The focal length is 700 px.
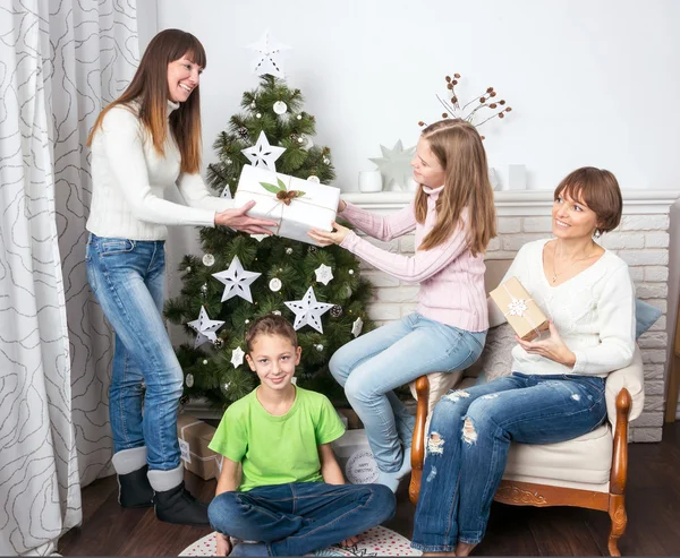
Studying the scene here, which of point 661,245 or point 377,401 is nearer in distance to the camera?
point 377,401

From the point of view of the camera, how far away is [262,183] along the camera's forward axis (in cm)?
227

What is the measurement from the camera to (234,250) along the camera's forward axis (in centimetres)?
271

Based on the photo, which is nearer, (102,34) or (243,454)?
(243,454)

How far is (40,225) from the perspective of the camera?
2.18 m

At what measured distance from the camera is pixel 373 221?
2.61m

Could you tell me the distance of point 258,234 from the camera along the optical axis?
8.45 ft

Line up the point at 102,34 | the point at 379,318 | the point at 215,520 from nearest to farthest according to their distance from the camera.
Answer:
1. the point at 215,520
2. the point at 102,34
3. the point at 379,318

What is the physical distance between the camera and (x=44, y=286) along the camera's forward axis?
221 cm

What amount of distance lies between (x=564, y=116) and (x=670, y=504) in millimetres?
1729

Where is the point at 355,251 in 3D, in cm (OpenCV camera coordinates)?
(5, -9, 234)

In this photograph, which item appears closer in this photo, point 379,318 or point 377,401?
point 377,401

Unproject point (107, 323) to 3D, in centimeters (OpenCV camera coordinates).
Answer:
(-90, 17, 274)

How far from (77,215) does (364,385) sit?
120 centimetres

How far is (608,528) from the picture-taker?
2344 millimetres

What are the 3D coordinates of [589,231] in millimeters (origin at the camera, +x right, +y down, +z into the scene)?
(795, -151, 2242)

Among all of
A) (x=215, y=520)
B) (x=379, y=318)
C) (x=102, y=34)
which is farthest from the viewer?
(x=379, y=318)

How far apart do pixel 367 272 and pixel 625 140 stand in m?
1.35

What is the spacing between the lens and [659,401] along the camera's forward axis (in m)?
3.17

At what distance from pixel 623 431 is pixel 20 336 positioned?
180 centimetres

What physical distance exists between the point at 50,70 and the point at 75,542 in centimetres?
155

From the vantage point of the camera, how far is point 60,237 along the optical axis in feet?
8.14

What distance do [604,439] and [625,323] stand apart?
0.36m
